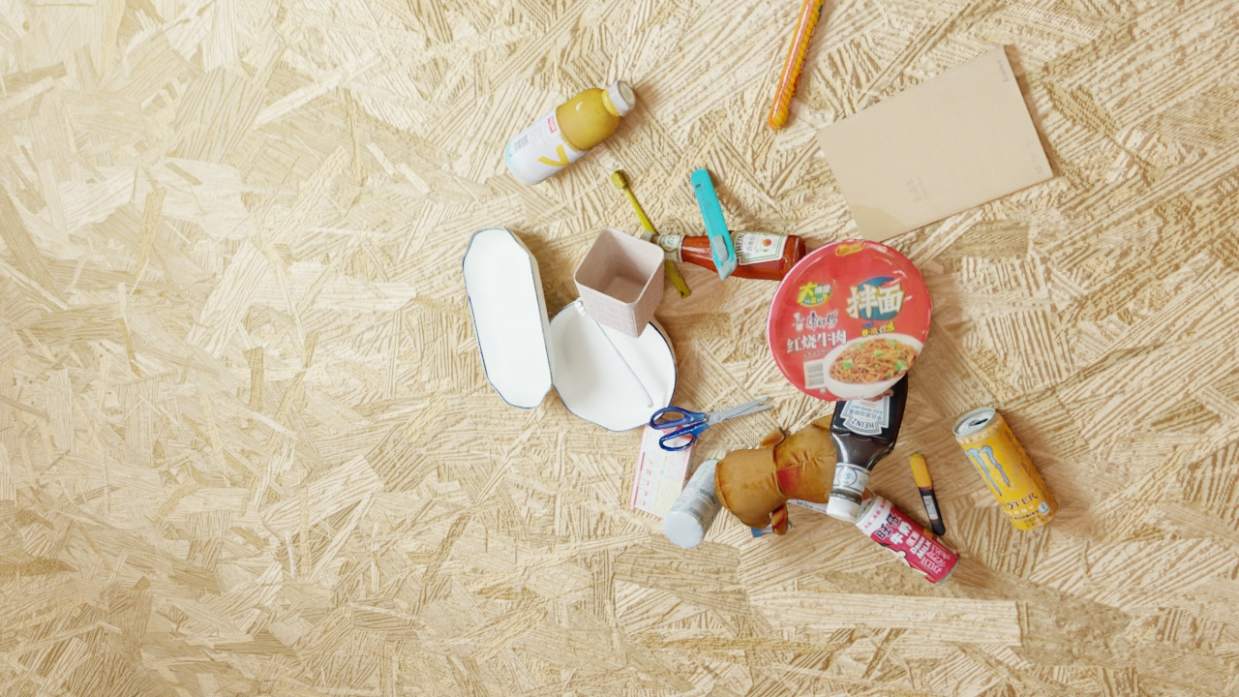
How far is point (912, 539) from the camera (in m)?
1.133
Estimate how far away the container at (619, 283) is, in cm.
112.7
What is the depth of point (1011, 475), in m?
1.031
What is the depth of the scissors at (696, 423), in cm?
121.6
